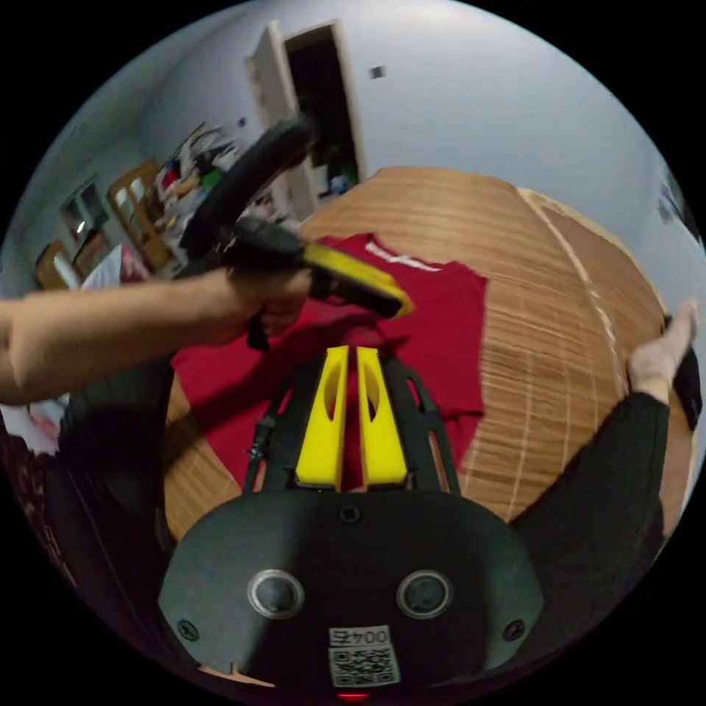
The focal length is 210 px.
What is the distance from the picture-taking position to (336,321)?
0.859ft

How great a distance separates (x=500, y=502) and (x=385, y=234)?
0.469 m

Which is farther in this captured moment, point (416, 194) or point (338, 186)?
point (338, 186)

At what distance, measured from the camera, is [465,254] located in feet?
1.032

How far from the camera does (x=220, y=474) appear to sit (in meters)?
0.179

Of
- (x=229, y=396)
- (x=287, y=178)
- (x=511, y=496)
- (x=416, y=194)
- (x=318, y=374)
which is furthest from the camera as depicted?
(x=287, y=178)

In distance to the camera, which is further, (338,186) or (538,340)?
(338,186)

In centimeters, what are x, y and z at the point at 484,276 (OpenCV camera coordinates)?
(21.0, -13.3, 27.8)

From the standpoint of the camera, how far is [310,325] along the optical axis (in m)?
0.265

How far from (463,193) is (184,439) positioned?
95.6 centimetres

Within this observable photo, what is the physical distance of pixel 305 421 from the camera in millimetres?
76

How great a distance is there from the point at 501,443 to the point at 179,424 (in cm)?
39.7

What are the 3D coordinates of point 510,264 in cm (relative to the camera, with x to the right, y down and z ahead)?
(28.6, -17.2, 28.7)

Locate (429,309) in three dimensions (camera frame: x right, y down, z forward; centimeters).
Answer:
(9.7, -6.2, 24.9)

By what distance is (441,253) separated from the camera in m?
0.322

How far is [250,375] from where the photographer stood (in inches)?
9.34

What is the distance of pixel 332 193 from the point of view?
230.3 centimetres

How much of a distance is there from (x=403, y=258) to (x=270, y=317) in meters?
0.252

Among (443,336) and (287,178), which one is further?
(287,178)

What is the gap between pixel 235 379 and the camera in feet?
0.780

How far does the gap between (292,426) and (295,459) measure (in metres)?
0.014

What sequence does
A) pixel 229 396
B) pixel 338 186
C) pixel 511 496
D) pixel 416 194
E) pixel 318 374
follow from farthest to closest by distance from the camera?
pixel 338 186, pixel 416 194, pixel 229 396, pixel 511 496, pixel 318 374

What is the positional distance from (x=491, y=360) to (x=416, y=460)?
0.199m
